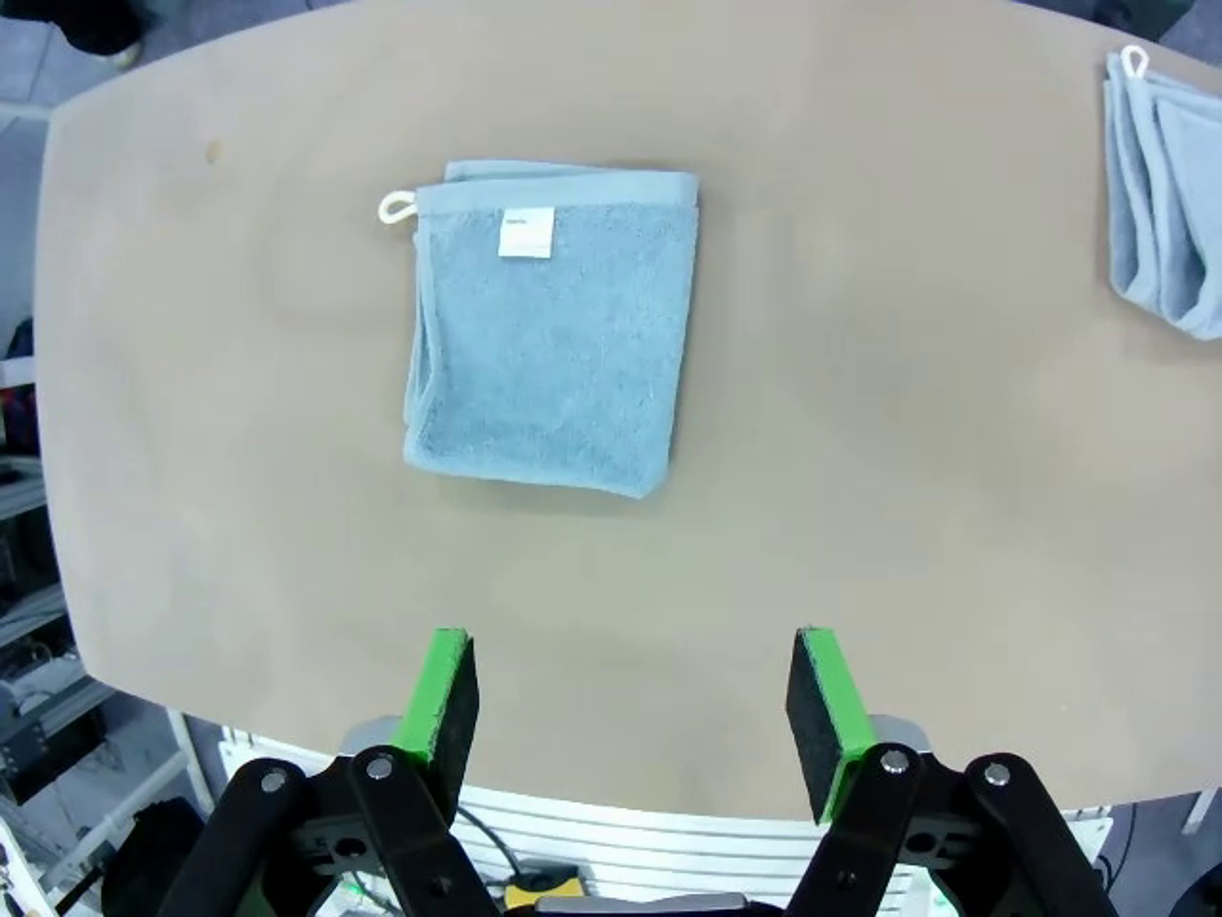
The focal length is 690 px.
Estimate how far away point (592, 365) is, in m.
0.410
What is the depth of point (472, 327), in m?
0.420
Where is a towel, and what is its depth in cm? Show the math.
Pixel: (554, 268)
Edge pixels: (537, 483), (559, 164)
Apparent size = √((559 − 537)² + (483 − 164)²) = 320 px
Actual size ≈ 19.6 cm
Depth = focal length × actual size ÷ apparent size = 690 × 19.6 ÷ 320 = 42.3 cm
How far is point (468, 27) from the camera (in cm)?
38.7
